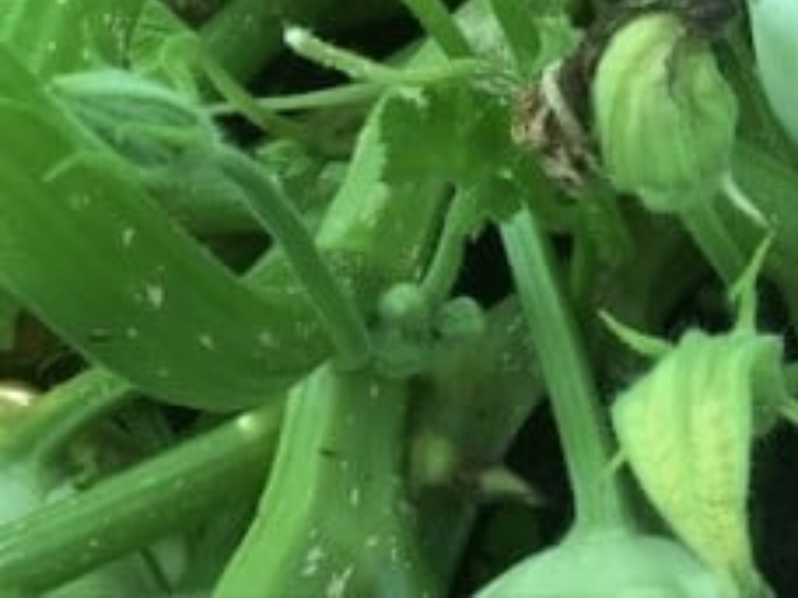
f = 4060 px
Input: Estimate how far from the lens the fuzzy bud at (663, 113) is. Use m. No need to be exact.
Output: 0.66 m
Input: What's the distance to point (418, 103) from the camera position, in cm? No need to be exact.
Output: 76 cm
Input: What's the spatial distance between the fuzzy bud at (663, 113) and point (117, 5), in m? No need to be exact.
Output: 0.18 m
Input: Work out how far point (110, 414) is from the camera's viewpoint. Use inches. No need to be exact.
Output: 34 in
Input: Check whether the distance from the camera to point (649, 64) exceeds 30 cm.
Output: Yes
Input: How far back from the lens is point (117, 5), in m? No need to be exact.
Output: 0.80 m
